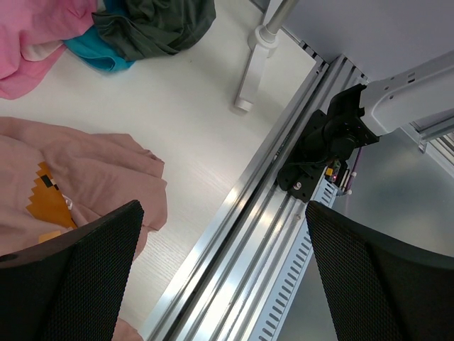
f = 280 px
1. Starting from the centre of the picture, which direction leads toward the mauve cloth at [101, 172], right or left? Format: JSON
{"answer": "left"}
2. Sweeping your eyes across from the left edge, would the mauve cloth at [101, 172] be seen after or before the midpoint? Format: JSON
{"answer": "before"}
